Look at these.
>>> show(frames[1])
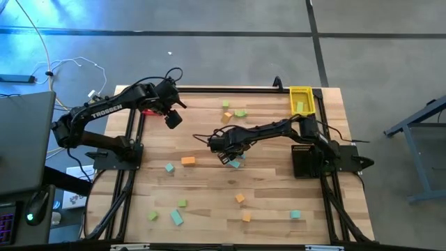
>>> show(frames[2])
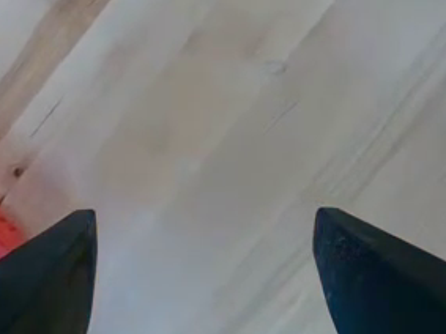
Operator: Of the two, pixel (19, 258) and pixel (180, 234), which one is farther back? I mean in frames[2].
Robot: The more distant is pixel (180, 234).
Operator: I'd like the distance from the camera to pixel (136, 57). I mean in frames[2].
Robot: Somewhere near 24.7 centimetres.
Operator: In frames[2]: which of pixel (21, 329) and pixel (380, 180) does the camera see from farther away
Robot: That's pixel (380, 180).
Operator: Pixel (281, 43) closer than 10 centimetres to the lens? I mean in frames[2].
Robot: Nope
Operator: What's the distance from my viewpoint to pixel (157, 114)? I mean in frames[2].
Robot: It's 24.9 centimetres away.
